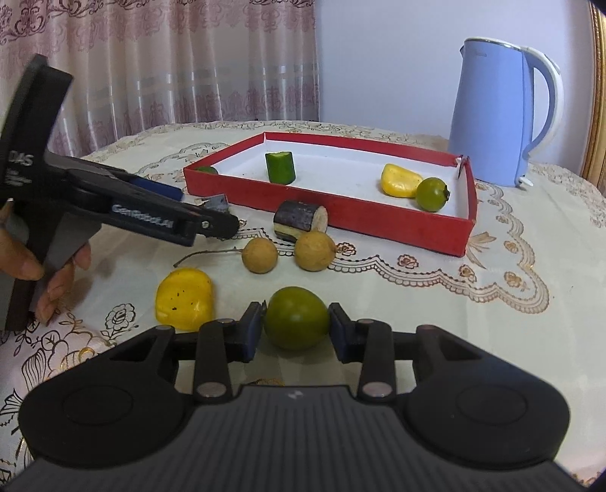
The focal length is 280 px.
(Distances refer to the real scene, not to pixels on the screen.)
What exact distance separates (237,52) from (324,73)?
465mm

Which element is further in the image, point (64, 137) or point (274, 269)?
point (64, 137)

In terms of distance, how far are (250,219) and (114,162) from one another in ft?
1.48

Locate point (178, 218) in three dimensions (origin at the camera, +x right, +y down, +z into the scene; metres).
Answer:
(-0.071, -0.014, 0.161)

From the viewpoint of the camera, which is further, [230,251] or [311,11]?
[311,11]

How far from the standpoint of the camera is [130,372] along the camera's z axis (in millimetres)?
56

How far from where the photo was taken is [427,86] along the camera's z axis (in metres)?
0.90

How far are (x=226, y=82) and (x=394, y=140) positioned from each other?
0.82m

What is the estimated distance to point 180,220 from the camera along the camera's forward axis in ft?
0.54

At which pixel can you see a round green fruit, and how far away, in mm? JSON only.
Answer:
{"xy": [296, 322], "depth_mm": 121}

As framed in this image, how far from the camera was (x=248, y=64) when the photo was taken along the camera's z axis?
3.391ft

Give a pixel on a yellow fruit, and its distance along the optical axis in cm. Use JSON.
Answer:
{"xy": [185, 299], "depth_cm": 15.7}

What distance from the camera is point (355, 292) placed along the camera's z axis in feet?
0.62

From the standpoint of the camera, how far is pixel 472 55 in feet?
0.97

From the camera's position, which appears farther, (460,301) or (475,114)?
(475,114)

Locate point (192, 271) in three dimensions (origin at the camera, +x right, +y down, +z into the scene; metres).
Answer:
(-0.067, 0.020, 0.174)

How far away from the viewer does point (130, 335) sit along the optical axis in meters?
0.15

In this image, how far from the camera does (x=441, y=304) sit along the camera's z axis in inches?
6.76

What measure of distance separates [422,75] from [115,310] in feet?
3.89
